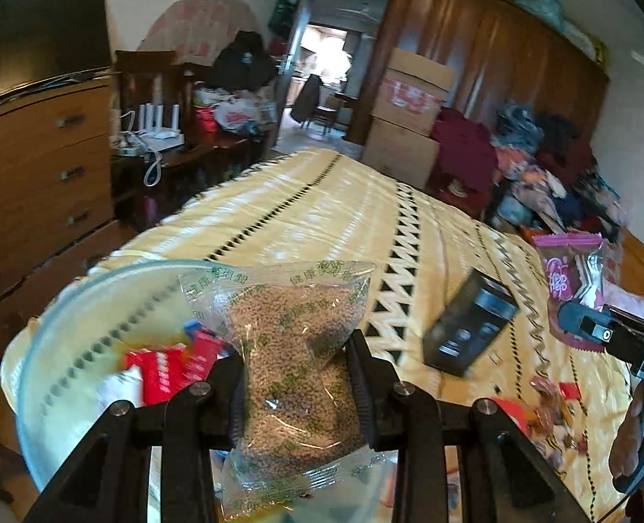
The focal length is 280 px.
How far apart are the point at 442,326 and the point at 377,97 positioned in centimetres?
153.3

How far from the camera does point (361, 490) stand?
0.823 feet

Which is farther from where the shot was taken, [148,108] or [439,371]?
[148,108]

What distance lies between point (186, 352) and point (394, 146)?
1.639 meters

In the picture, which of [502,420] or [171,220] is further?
[171,220]

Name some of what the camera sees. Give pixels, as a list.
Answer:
- glass bowl (80, 308)
- clear grain packet (289, 358)

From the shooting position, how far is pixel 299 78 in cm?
397.8

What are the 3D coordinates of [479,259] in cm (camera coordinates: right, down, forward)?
(58.4, -0.8, 91.8)

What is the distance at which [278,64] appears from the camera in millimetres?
1745

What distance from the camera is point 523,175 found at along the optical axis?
4.594 ft

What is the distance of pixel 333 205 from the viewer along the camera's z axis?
82.8 centimetres

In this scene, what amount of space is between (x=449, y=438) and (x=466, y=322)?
1.355ft

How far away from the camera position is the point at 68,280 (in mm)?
752

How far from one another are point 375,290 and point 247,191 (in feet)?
1.404

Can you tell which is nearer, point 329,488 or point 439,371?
point 329,488

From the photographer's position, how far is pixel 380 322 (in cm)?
52.0

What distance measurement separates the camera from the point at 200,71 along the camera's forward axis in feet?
4.618

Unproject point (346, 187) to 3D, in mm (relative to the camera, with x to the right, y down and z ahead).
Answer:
(91, -268, 988)
